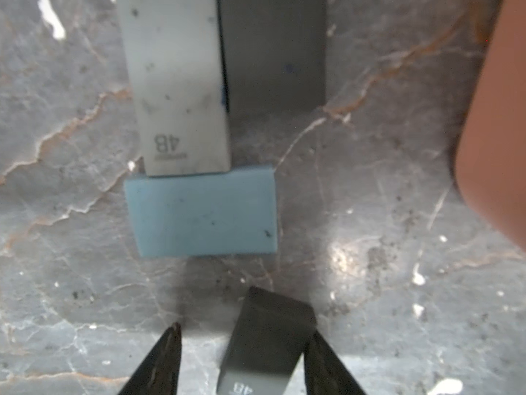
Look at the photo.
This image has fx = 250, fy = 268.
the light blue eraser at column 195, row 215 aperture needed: 1.0 inches
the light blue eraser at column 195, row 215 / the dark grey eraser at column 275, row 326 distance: 1.8 inches
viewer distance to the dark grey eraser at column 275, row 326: 3.4 inches
